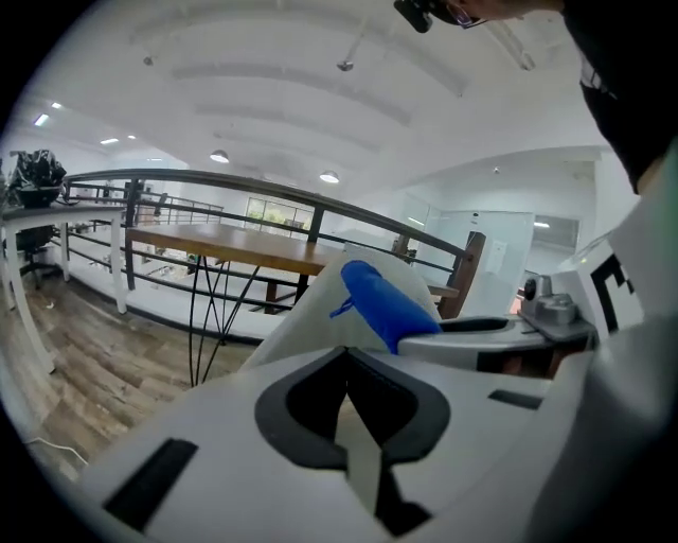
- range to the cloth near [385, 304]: 12.4 cm
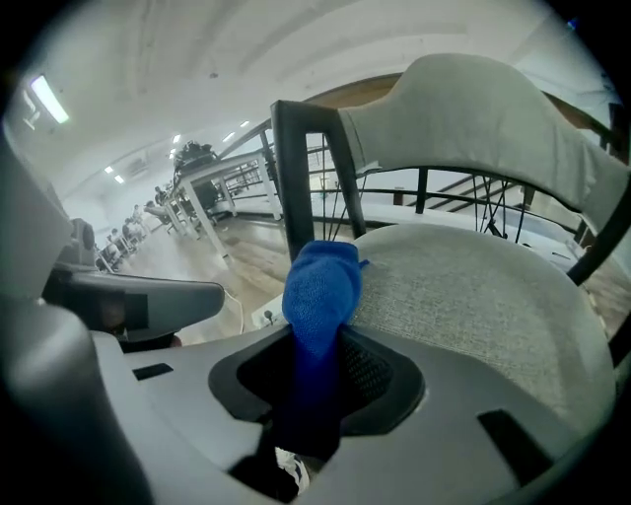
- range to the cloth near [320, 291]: 10.5 cm
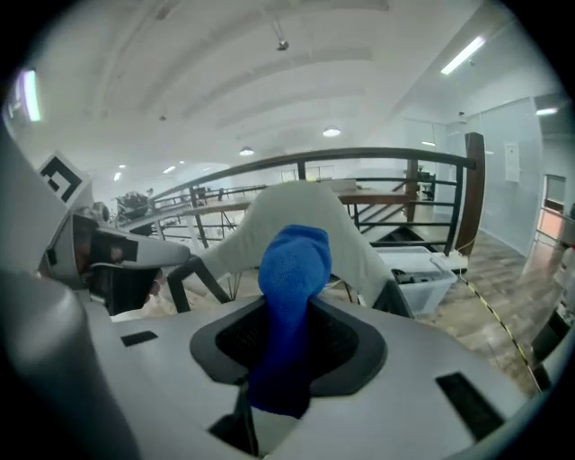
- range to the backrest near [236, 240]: 41.8 cm
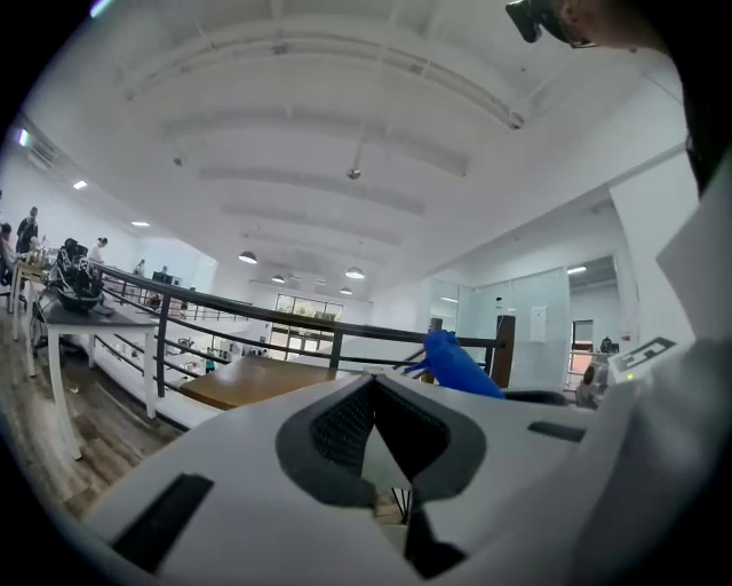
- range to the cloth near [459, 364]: 14.9 cm
